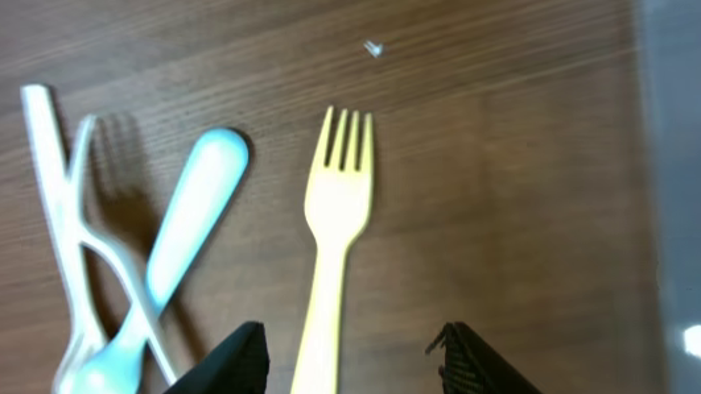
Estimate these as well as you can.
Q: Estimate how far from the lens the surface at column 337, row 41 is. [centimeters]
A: 17.4
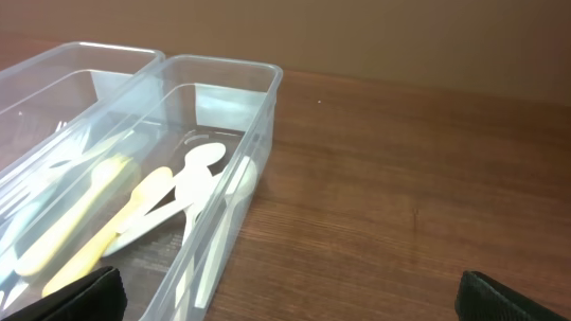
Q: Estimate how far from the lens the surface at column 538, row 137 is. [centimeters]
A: 47.1
